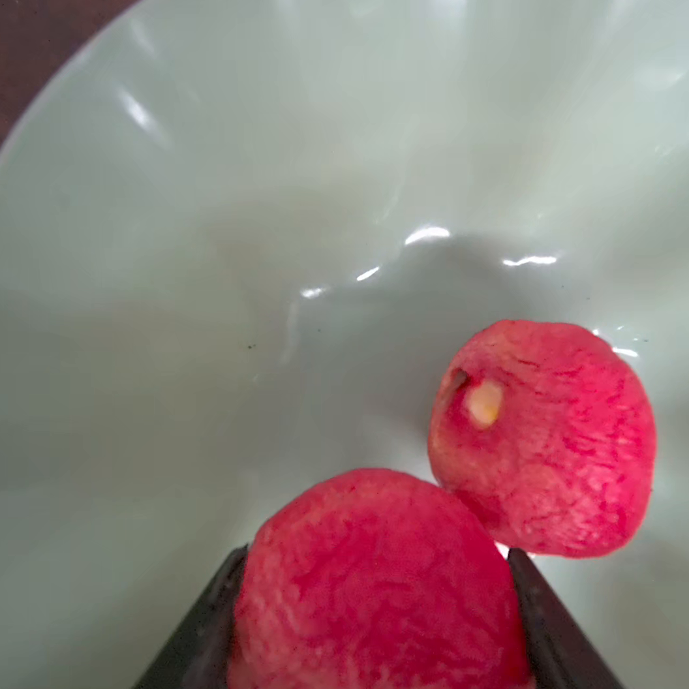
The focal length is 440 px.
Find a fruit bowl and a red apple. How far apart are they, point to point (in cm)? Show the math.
Fruit bowl: pixel (381, 142), depth ~ 10.8 cm
Red apple: pixel (542, 438), depth ~ 9.3 cm
Difference across the image ~ 7.3 cm
Depth difference = 10.8 - 9.3 = 1.5 cm
Total distance = sqrt(difference across the image**2 + depth difference**2) = sqrt(7.3**2 + 1.5**2) = 7.5 cm
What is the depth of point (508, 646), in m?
0.073
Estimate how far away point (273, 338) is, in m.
0.129
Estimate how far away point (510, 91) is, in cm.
10.6
